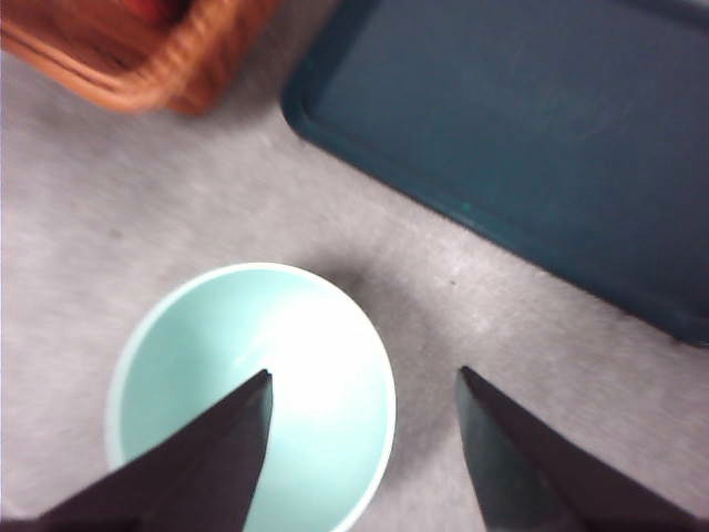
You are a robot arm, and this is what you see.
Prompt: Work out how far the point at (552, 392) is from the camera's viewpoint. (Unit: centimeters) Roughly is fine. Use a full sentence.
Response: Relative to the camera, the point at (552, 392) sits at a depth of 23 cm.

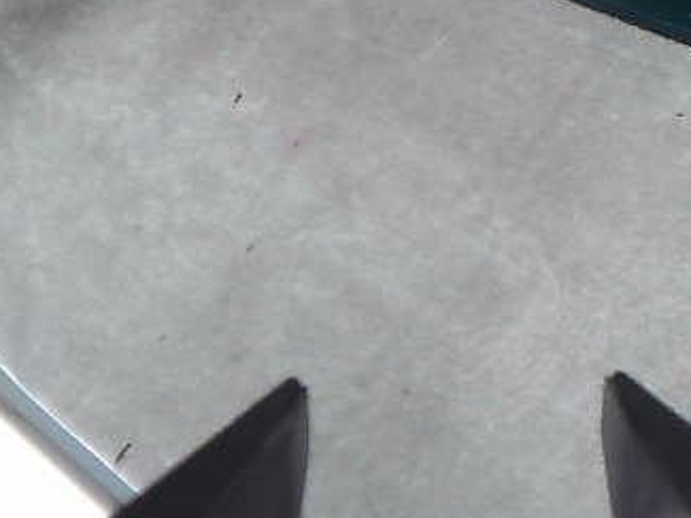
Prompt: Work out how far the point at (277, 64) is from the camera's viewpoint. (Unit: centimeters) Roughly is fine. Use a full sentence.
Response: Relative to the camera, the point at (277, 64) sits at a depth of 43 cm.

